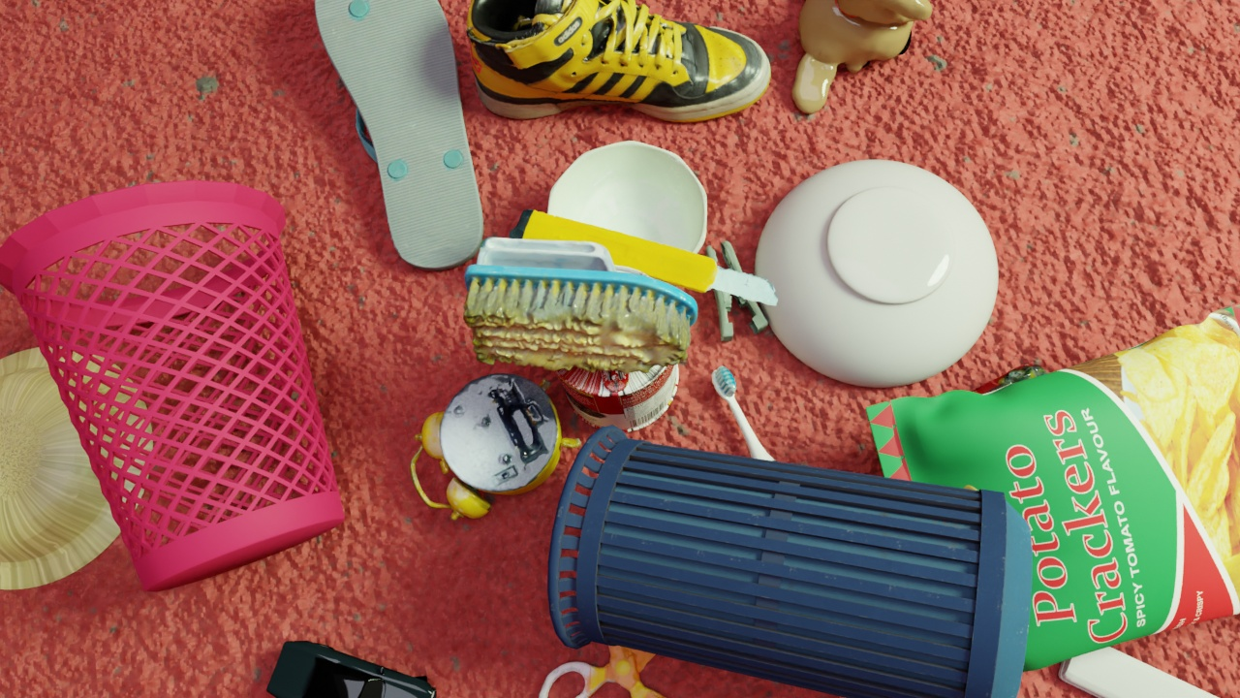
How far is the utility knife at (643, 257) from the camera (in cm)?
61.2
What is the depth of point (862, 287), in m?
0.607
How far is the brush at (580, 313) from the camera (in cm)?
53.0
